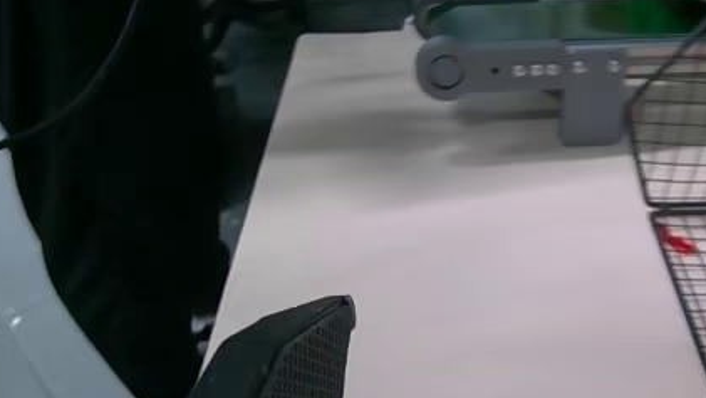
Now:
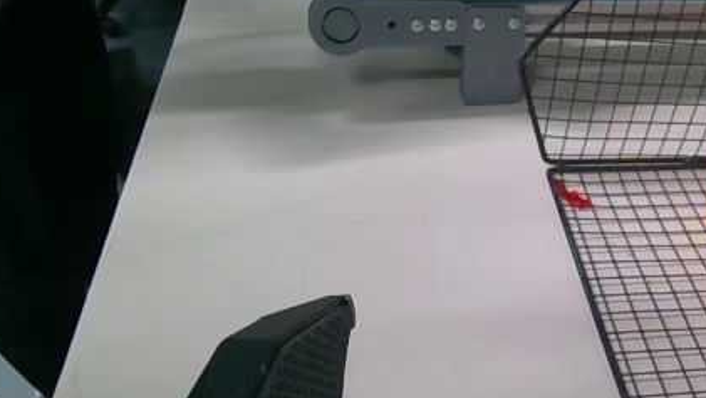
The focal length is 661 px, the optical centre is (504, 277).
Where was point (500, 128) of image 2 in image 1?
[602, 170]
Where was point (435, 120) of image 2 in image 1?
[535, 161]
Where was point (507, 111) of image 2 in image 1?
[609, 153]
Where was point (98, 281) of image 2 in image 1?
[220, 320]
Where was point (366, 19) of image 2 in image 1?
[470, 65]
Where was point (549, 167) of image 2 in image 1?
[651, 210]
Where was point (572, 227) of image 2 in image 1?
[676, 273]
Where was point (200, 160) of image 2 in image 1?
[312, 202]
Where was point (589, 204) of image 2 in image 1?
[694, 249]
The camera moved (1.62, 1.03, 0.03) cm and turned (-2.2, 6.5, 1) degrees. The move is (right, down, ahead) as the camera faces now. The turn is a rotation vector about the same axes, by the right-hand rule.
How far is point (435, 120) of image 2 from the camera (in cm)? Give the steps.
In image 1: (535, 161)
Lens distortion: small
With the camera's turn undone = (535, 161) rotated by (2.2, -6.5, -1) degrees = (458, 135)
Shift in x = 458 − 435 = 23 px
Pixels from centre = 458 − 504 = -46 px
Depth = (focal length × move right − pixels from centre × move ahead) ÷ shift = (661 × 1.62 − (-46) × 0.03) ÷ 23 = (1070.82 − (-1.38)) ÷ 23 = 1072.2 ÷ 23 = 46.6 cm
